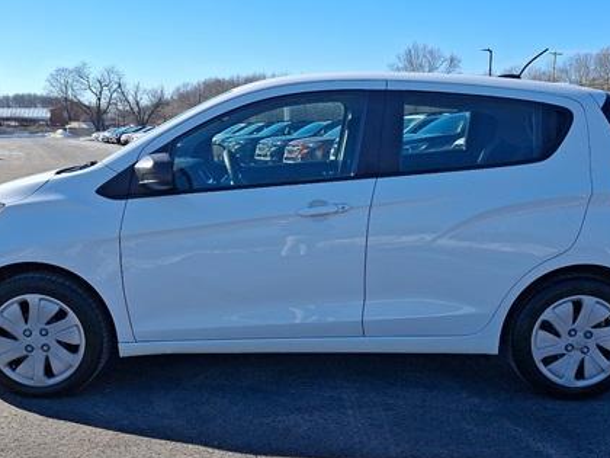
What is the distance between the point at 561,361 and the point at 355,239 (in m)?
1.39

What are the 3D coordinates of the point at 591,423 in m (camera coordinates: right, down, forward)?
(1.54, 1.04, 3.60)

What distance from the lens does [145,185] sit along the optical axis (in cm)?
370

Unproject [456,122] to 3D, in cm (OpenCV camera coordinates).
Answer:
(87, -61, 390)

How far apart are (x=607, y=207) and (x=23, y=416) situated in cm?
340

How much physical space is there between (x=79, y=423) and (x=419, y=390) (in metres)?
1.94

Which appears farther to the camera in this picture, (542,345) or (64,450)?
(542,345)

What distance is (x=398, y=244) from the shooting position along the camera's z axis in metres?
3.69

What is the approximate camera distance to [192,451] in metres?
3.26

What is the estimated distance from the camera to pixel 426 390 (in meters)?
4.02

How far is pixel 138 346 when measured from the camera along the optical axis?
150 inches

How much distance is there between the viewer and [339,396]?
3.92 m

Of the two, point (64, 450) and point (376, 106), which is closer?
point (64, 450)

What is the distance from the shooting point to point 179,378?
415cm

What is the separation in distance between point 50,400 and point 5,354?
36cm

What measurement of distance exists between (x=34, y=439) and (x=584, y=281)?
307 cm

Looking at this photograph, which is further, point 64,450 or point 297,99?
point 297,99

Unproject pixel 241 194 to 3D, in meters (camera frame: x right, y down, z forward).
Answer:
(-0.35, -0.19, 3.71)

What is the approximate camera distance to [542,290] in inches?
150

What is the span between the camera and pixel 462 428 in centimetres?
353

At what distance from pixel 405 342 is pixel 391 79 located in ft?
4.96
